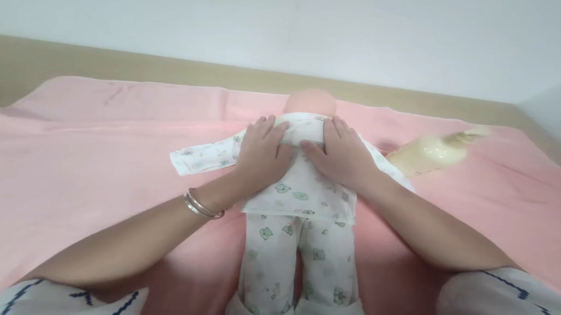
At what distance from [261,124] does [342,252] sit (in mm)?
274

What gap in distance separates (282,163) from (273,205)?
7.8cm

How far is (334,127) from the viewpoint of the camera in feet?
0.929

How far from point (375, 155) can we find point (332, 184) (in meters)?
0.122

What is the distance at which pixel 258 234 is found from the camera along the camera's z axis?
24.0cm

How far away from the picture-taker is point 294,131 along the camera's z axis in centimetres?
27.9

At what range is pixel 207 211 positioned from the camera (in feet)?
0.742

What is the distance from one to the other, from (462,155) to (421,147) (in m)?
0.051

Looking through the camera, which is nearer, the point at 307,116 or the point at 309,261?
the point at 309,261

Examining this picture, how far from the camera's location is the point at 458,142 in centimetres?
22.7

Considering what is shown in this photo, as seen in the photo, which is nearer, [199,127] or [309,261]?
[309,261]

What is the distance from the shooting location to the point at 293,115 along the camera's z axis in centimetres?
30.1

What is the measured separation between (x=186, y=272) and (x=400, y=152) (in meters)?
0.407

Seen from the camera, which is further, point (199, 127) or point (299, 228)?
point (199, 127)

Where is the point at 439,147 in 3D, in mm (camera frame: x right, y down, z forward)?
(237, -20, 247)

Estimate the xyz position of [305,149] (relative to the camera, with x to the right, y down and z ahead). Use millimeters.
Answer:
(37, -17, 260)

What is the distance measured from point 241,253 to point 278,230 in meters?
0.081

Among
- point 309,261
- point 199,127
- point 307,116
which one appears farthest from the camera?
point 199,127

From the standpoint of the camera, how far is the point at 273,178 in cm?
24.4

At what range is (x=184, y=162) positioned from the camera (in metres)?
0.316

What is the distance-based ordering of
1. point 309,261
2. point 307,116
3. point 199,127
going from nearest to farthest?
point 309,261 → point 307,116 → point 199,127

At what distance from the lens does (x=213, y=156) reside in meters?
0.312

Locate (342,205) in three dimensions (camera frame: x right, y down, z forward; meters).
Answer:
(0.091, 0.093, 0.254)
